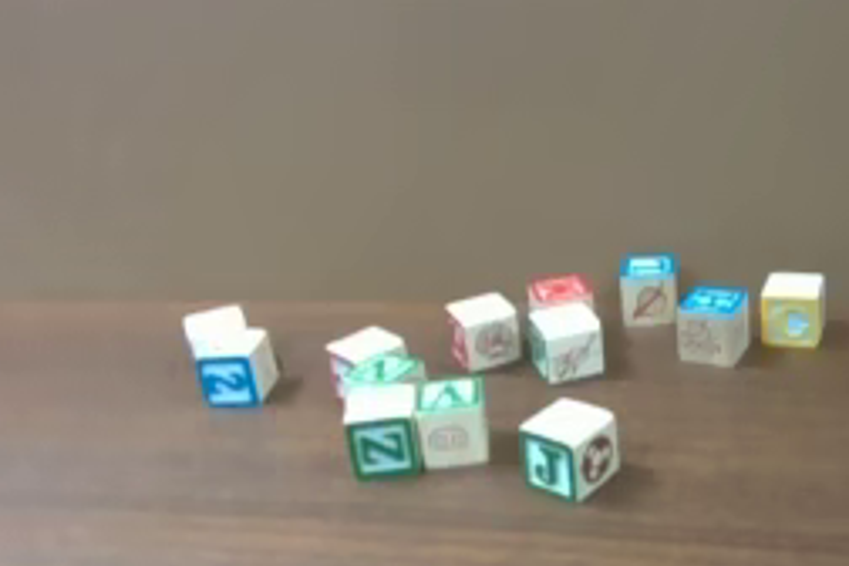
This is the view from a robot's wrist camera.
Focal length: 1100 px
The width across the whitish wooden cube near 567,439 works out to 0.042 meters.
